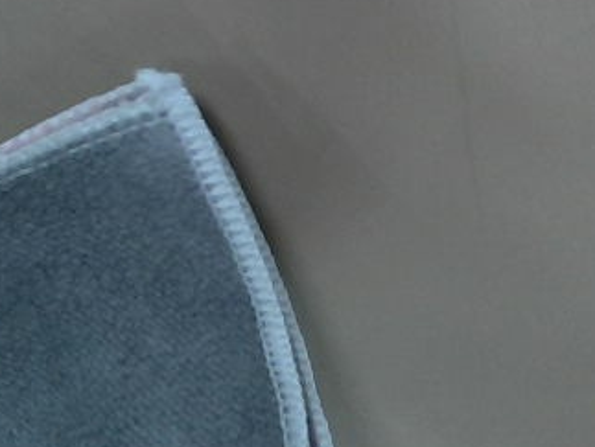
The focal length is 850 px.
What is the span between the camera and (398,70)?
0.605 ft

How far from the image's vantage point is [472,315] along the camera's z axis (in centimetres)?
20.5

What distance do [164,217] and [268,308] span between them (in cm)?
3.1

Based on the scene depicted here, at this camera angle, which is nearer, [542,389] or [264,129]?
[264,129]

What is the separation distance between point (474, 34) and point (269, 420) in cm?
9.7

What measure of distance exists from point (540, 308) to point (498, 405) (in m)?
0.027

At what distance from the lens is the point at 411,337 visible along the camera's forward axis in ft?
0.678

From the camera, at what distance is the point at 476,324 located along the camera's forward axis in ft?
0.674

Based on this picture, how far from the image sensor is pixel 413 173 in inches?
7.58

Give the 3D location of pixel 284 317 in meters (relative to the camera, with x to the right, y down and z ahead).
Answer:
(-0.003, 0.021, 0.196)

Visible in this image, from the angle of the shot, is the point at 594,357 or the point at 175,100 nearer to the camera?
the point at 175,100

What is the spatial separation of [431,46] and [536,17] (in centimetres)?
2.2

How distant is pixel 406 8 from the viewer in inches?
7.07

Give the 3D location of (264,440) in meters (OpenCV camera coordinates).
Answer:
(-0.008, 0.049, 0.198)

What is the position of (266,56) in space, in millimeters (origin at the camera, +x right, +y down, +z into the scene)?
(-7, -36, 183)

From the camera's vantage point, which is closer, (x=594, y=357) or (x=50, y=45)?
(x=50, y=45)

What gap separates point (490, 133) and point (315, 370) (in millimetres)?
69

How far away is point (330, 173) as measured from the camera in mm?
192

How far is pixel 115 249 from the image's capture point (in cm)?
19.1

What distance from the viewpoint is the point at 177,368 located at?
0.645ft
